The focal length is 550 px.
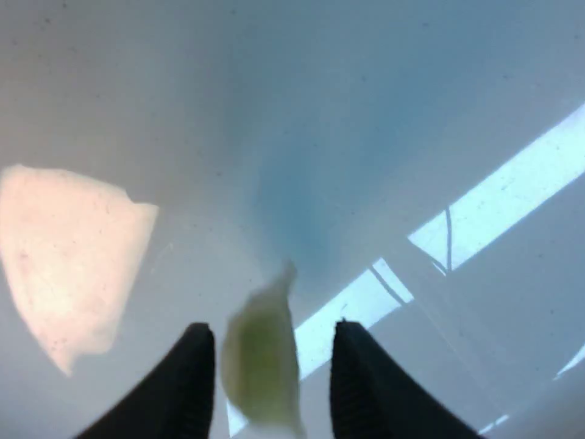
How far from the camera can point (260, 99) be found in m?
0.14

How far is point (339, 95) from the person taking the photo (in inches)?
5.48

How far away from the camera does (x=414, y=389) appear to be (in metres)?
0.09

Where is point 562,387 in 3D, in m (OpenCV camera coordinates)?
(0.093, 0.058, 0.195)

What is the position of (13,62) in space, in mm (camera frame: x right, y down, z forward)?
(-60, -34, 117)

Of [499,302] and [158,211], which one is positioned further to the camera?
[499,302]

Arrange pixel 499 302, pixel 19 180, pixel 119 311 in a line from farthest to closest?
pixel 499 302 → pixel 119 311 → pixel 19 180

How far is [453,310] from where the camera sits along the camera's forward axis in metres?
0.17

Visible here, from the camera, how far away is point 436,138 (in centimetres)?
15.0

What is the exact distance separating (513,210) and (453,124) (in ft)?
0.11

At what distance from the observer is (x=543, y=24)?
5.65 inches

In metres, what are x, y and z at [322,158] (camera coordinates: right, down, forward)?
(0.008, -0.016, 0.145)

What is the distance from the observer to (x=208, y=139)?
0.14 m

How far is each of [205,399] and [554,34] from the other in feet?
0.41

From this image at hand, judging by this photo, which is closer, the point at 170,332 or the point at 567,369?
the point at 170,332

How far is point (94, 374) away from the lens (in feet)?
0.50

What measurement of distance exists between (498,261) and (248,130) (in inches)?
3.41

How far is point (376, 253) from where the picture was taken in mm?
160

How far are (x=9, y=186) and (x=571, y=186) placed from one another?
15.2 cm

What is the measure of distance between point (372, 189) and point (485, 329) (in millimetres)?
65

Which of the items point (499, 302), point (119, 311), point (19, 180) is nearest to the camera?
point (19, 180)

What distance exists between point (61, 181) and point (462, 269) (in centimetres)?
11.5

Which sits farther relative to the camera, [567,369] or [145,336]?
[567,369]
